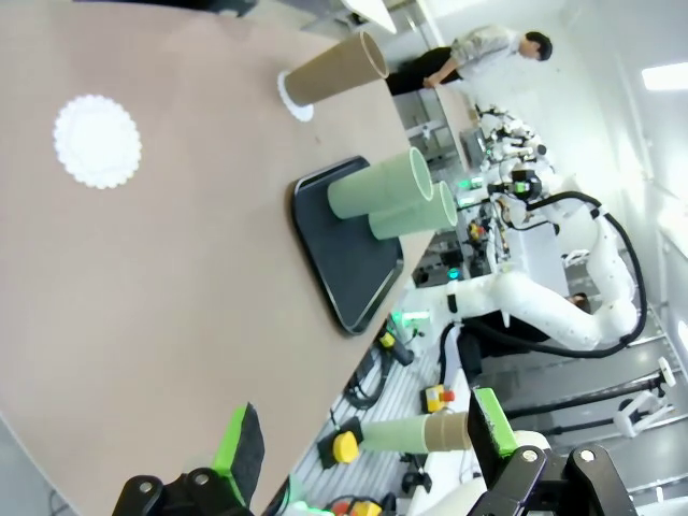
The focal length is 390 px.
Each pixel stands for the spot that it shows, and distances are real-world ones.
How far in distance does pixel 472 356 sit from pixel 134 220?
8.451 ft

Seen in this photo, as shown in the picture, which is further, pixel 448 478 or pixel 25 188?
pixel 448 478

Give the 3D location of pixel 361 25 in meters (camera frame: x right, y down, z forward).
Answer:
(0.209, -2.578, 3.687)

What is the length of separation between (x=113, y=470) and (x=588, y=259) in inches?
47.54

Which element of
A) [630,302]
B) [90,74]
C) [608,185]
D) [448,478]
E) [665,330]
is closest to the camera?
[90,74]

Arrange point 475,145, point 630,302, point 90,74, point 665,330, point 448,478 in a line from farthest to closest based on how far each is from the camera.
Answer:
point 665,330, point 475,145, point 448,478, point 630,302, point 90,74

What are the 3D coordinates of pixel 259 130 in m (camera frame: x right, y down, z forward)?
(-0.117, -0.190, 0.528)

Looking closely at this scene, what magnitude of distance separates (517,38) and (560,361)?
3168 mm

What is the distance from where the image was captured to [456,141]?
2.212 meters

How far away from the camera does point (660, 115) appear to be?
2526mm

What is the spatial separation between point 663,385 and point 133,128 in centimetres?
99.2

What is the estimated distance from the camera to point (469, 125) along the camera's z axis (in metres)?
2.839

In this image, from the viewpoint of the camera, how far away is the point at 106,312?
0.290 meters

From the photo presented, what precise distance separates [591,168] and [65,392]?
5.313m

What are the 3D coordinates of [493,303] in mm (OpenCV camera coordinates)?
(422, 109, 1036)

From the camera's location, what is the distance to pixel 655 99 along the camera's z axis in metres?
2.508

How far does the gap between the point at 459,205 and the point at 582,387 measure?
2385 millimetres

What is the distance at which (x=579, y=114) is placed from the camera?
3995 mm

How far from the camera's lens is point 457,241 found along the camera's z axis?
8.853 ft

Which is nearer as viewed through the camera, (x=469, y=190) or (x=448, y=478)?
(x=448, y=478)

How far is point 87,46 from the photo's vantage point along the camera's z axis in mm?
297

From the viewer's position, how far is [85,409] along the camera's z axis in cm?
25.0

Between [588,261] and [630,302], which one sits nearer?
[630,302]
